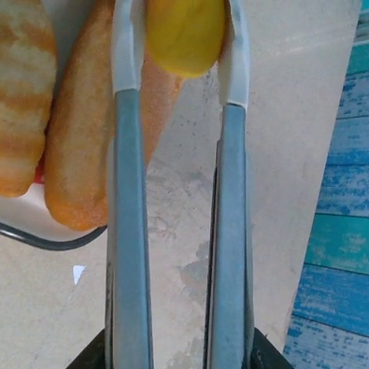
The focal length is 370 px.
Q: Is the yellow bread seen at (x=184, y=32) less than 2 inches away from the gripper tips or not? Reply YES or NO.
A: NO.
